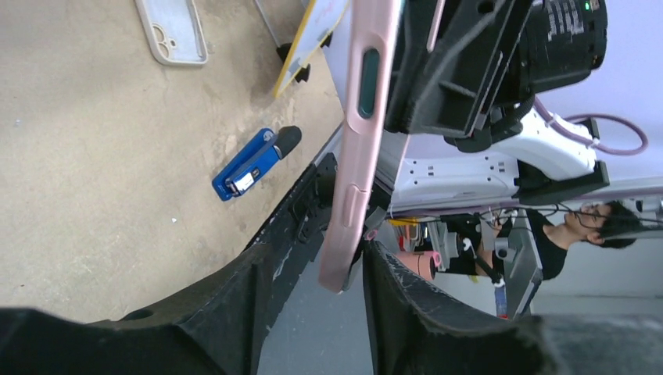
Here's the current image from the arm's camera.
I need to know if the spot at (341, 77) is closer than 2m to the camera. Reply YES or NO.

YES

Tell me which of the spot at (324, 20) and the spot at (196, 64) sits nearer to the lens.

Looks like the spot at (196, 64).

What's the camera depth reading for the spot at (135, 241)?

It's about 0.321m away.

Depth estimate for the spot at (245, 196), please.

It's 0.468m away.

